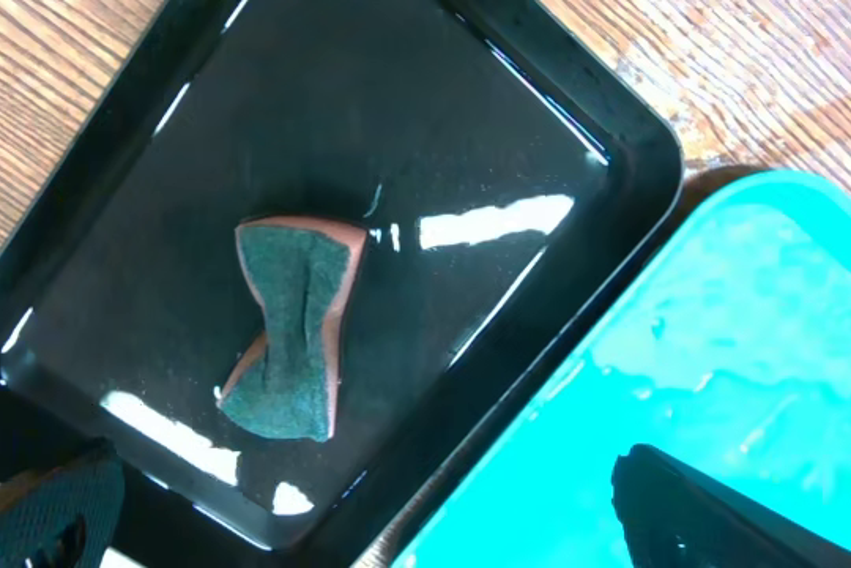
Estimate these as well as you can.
**Question:** how far sideways is the black tray @ column 423, row 119 from the tool tip
**Answer:** 2.3 centimeters right.

**Question:** how far do the fingers have to go forward to get to the sponge @ column 300, row 251
**Answer:** About 11.2 centimeters.

**Question:** How far forward along the gripper's pointing direction does the light blue plate @ column 717, row 371 sit relative to the gripper's fingertips?
**Answer:** About 13.8 centimeters.

**Question:** In gripper-forward terms, how far away is the black tray @ column 423, row 119 from the tips?
**Answer:** About 15.8 centimeters.

**Question:** From the jaws, how far left or right is the sponge @ column 300, row 251?
**Answer:** 2.7 centimeters left.

